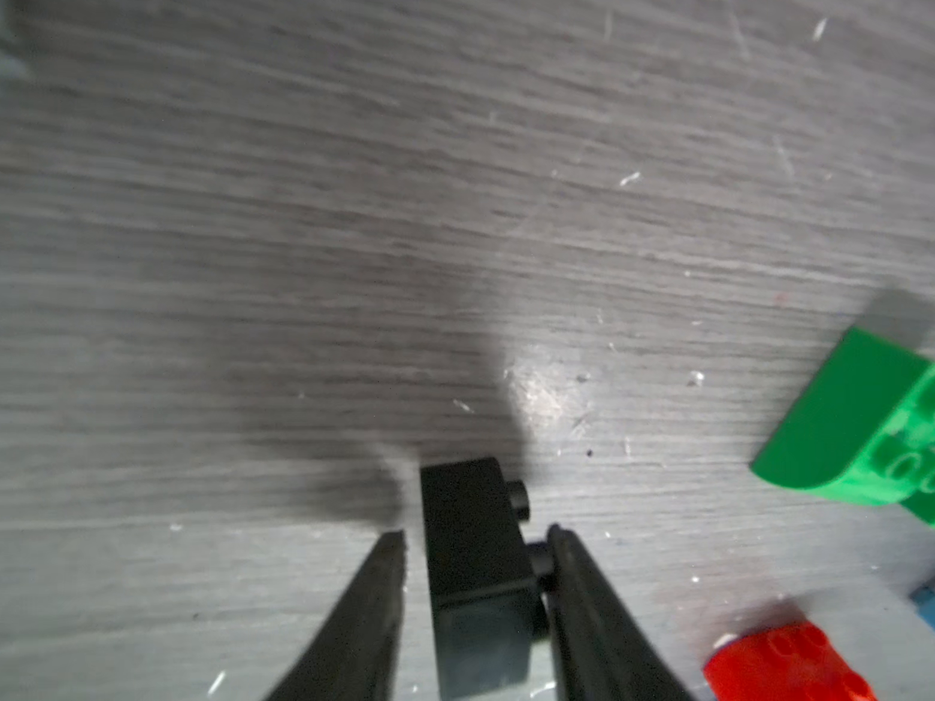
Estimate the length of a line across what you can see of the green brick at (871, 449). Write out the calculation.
Real span ≈ 4.0 cm
Endpoints: (837, 499), (934, 362)
Span in the image = √((934 - 837)² + (499 - 362)²) = 168 px
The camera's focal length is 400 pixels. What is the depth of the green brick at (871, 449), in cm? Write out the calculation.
Depth = focal length · real span / span in the image = 400 · 4.0 / 168 = 9.5 cm
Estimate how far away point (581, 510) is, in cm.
11.4
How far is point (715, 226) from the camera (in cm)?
8.7
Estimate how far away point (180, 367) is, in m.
0.075
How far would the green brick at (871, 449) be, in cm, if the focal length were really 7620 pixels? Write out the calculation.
Depth = focal length · real span / span in the image = 7620 · 4.0 / 168 = 181.4 cm
